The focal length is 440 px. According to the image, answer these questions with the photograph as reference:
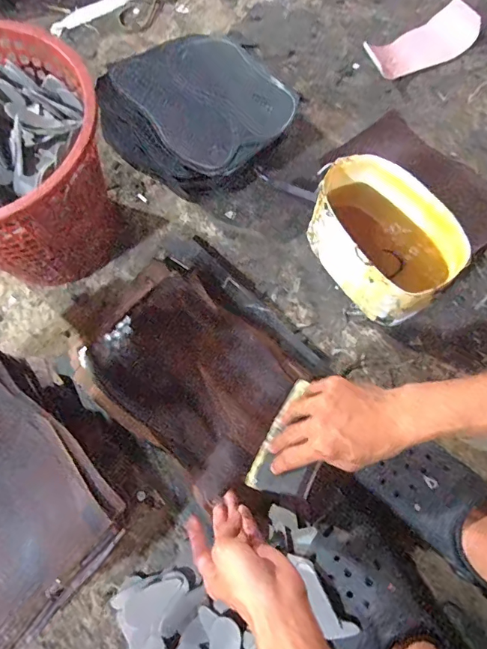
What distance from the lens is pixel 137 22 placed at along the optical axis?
806 millimetres

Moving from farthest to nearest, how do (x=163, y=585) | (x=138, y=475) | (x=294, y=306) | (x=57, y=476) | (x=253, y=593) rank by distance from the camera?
(x=294, y=306) > (x=138, y=475) > (x=163, y=585) > (x=57, y=476) > (x=253, y=593)

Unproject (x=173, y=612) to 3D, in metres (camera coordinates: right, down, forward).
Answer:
(-0.080, 0.329, 0.500)

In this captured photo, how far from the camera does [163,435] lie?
54.0 centimetres

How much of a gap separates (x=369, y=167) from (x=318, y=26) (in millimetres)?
414

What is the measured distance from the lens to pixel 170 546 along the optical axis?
1.775 feet

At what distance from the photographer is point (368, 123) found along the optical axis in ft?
2.431

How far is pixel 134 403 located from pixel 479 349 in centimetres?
46.9

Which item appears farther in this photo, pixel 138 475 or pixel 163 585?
pixel 138 475

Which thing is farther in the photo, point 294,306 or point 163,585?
point 294,306

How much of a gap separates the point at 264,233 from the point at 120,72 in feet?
1.166

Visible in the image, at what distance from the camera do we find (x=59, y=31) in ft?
2.619

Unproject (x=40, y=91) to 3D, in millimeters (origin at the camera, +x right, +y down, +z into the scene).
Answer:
(-235, -269, 504)

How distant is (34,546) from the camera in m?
0.405

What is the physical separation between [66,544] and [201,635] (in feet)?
0.687

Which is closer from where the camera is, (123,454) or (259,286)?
(123,454)

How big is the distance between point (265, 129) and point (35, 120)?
0.292m

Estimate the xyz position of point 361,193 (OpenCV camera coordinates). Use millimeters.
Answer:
(162, -180, 601)

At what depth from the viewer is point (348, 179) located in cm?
61.4

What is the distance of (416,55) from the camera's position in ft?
2.533

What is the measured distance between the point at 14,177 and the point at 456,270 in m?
0.534

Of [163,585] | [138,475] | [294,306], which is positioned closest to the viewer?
[163,585]

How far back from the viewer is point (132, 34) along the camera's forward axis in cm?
79.3
